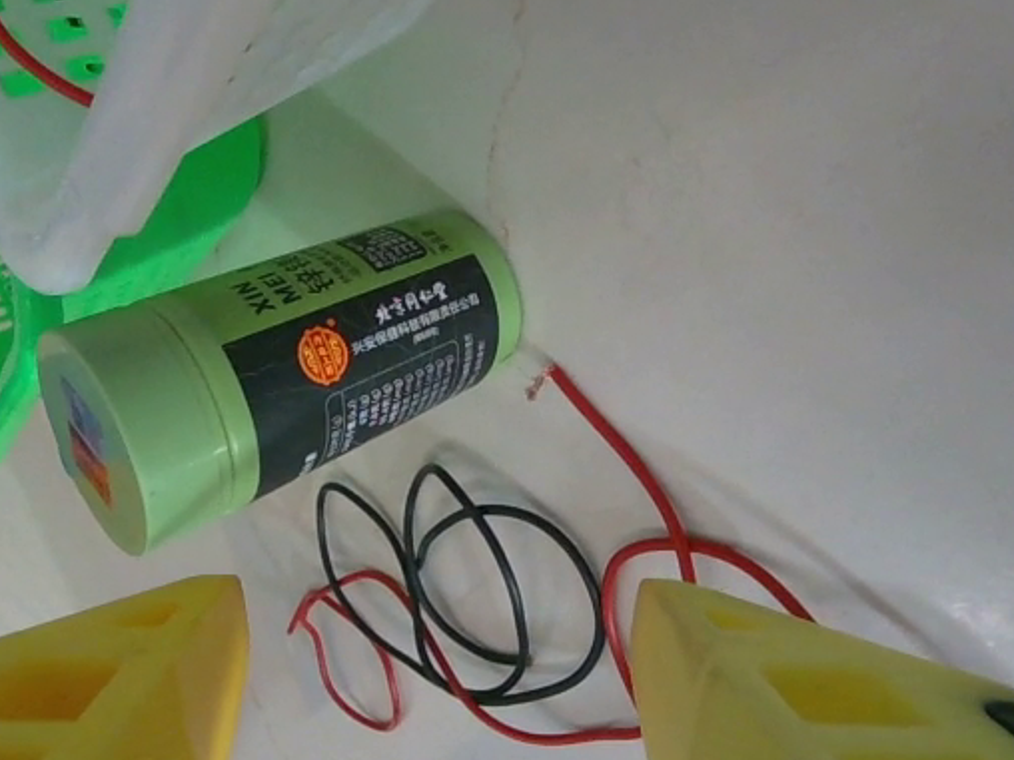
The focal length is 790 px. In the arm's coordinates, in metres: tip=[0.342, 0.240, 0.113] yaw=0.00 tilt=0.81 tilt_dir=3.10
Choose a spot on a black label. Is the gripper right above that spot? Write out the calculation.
Black label: pixel (294, 376)
Where the gripper would land: (797, 359)
Error right in the picture ~ -0.070 m
Error up in the picture ~ -0.004 m
Picture right, in the arm's axes = (cos(yaw), sin(yaw)) = (cos(0.00), sin(0.00)) = (1.000, 0.000)
Picture up, in the arm's axes = (-sin(yaw), cos(yaw)) = (0.000, 1.000)
Move = error right * picture right + error up * picture up = -0.070 * (1.000, 0.000) + (-0.004) * (0.000, 1.000) = (-0.070, -0.004) m
Target = tip + move = (0.342, 0.240) + (-0.070, -0.004) = (0.272, 0.236) m
Length of the move = sqrt((-0.070)**2 + (-0.004)**2) = 0.070 m
Lined up (within 0.02 m)? 0.070 >= 0.02, so no
